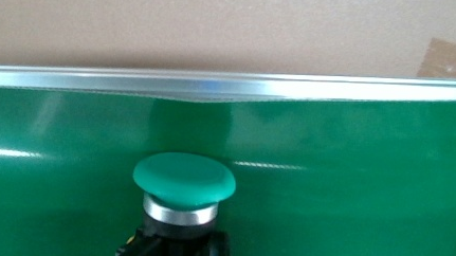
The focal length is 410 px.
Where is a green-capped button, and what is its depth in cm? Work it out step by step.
Pixel: (185, 180)
Edge pixels: (134, 180), (234, 180)
Apparent span = 234 - 134 = 100 px
Physical span: about 4.2 cm
Distance = focal length * physical span / apparent span = 410 * 4.2 / 100 = 17.2 cm
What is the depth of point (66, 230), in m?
0.209
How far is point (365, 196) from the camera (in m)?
0.203
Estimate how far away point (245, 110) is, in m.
0.193
